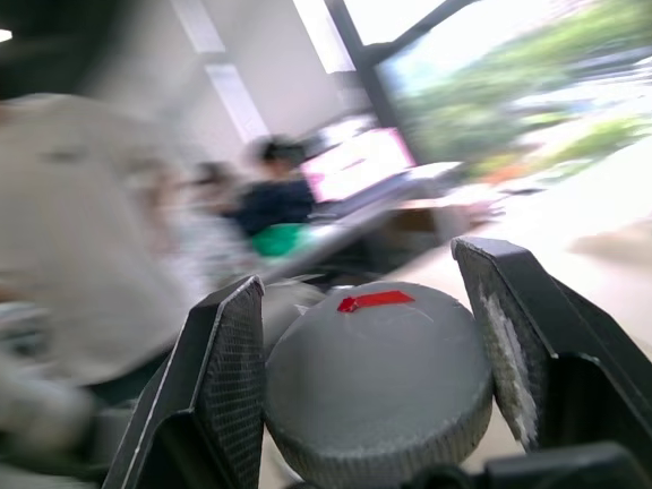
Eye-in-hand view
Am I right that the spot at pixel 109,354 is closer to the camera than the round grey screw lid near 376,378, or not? Nope
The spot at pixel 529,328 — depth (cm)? ~6.4 cm
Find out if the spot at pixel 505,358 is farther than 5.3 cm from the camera Yep
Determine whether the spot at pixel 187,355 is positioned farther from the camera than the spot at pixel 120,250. Nope
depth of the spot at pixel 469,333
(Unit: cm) ~9.0 cm
